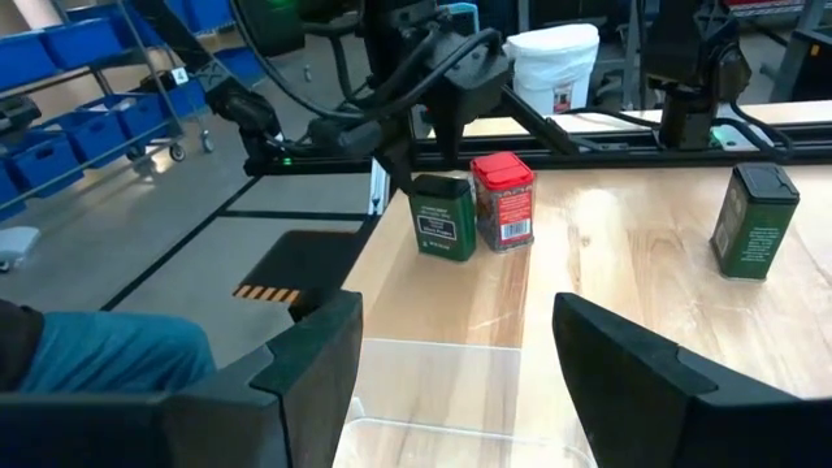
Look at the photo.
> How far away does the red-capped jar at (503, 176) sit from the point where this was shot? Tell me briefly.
Close to 397 millimeters.
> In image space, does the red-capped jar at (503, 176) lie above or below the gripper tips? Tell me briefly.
The red-capped jar at (503, 176) appears above the gripper tips in the picture.
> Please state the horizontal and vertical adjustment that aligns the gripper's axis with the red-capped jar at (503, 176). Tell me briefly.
You'd move 69 millimeters right and 31 millimeters down.
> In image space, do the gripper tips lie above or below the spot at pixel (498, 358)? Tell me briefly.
In the photo, the gripper tips are above the spot at pixel (498, 358).
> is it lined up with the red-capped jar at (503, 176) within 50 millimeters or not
no
